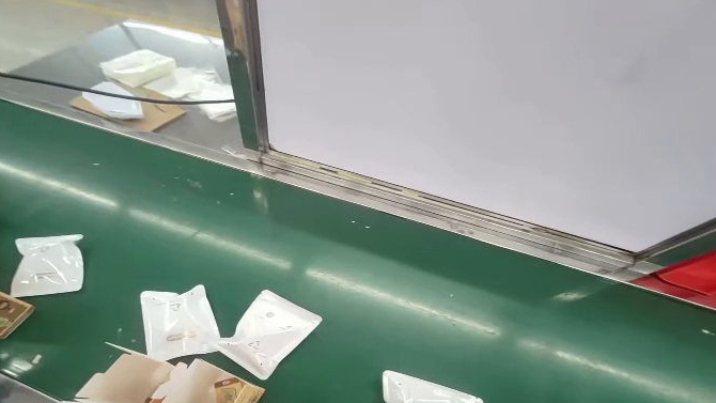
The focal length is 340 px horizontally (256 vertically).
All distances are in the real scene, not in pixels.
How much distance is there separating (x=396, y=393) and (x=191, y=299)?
345 millimetres

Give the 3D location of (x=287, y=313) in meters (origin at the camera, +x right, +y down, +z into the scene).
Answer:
(-0.099, 0.209, 0.446)

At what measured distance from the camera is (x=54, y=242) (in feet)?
1.634

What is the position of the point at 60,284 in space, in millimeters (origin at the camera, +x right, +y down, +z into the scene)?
(-481, 166, 461)

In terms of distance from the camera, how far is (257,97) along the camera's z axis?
64.9cm

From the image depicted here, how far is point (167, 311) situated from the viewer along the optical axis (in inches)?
17.01

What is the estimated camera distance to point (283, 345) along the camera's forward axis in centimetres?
42.0

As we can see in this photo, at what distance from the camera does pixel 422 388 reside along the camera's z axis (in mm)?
394

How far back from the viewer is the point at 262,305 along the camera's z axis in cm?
44.7

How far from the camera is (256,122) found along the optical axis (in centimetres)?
68.5

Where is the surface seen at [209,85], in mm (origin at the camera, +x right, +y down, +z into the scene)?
(-401, -393, 1006)

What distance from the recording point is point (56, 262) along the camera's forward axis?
0.479 meters

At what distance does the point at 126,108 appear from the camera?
82.5cm
